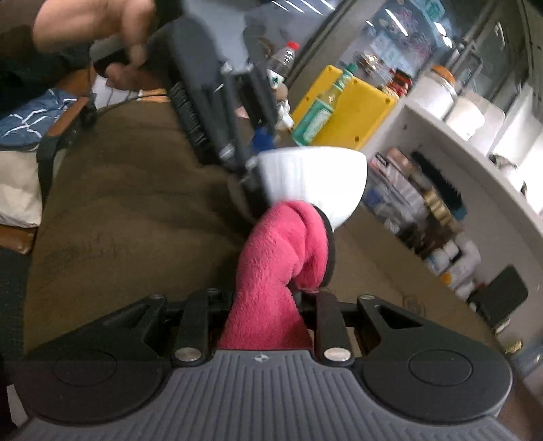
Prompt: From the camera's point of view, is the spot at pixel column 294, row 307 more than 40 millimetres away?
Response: Yep.

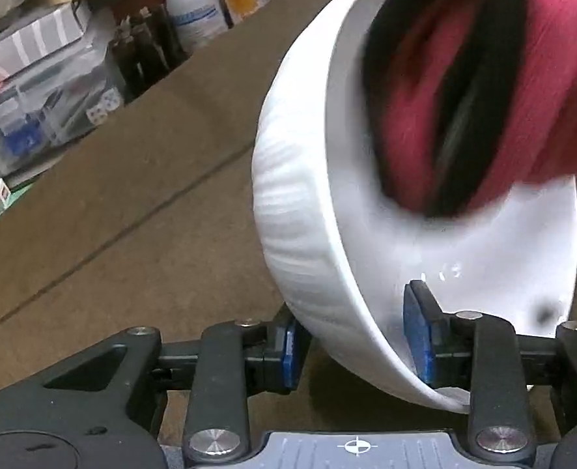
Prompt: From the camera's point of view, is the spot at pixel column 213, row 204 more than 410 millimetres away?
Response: Nope.

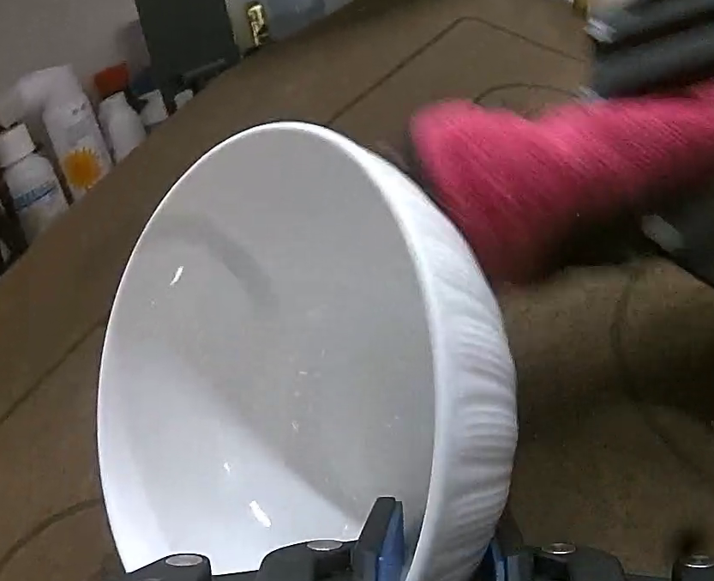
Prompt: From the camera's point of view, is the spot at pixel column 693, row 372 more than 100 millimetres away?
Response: Yep.

